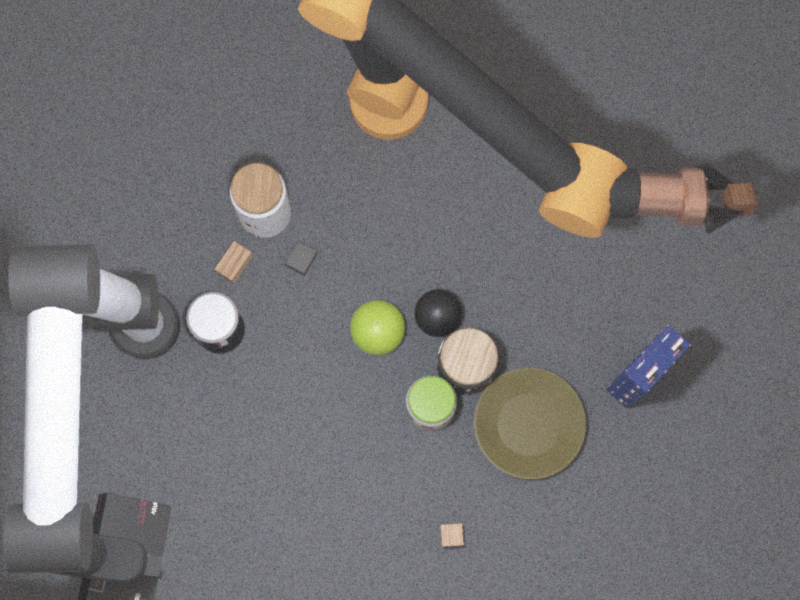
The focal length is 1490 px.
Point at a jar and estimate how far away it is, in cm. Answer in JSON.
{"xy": [430, 403], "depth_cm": 212.9}
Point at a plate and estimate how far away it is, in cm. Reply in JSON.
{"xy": [529, 423], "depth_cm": 221.6}
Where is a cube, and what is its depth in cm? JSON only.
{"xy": [451, 535], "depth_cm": 215.8}
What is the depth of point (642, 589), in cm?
217.5
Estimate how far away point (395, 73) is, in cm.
212.0
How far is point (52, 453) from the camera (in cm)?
163.2
